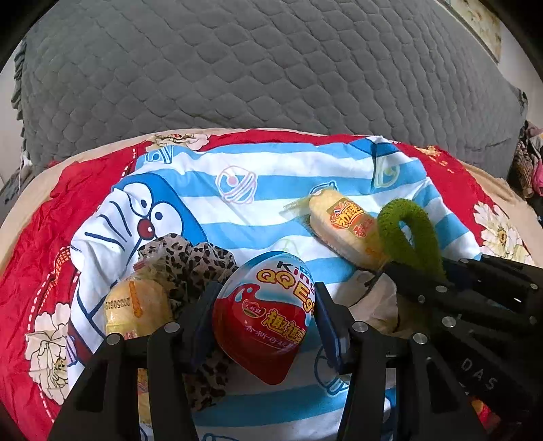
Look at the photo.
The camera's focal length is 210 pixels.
**Question:** More than 10 cm between the camera and pixel (318, 230)? Write 1 for yes and 0 for no.
**Answer:** 1

**Question:** Let me check the distance from pixel (306, 251) to pixel (289, 103).
**Answer:** The distance is about 31.9 cm.

**Question:** depth from camera for pixel (275, 71)
**Answer:** About 30.1 cm.

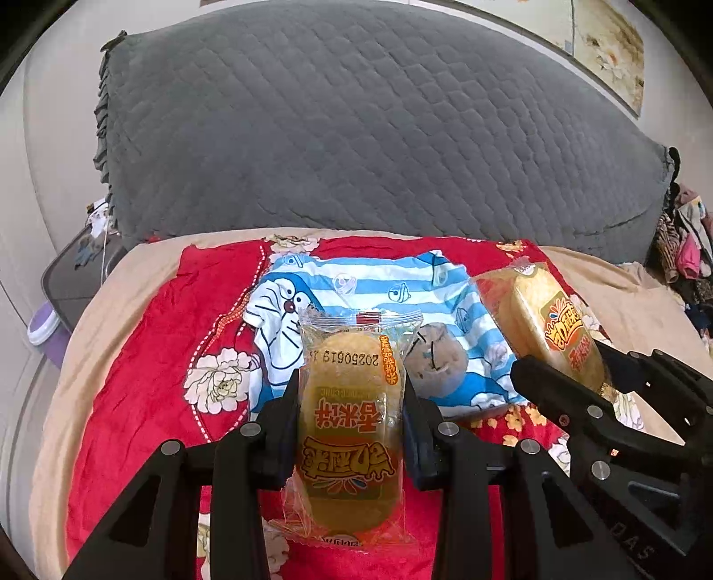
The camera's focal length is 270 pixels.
**Question:** More than 70 cm between the camera and pixel (470, 132)? Write 1 for yes and 0 for no.
**Answer:** 0

**Question:** Let me check the distance from pixel (429, 412) to pixel (325, 419).
**Answer:** The distance is about 3.6 cm.

**Question:** depth from camera for pixel (549, 387)
**Answer:** About 8.9 cm.

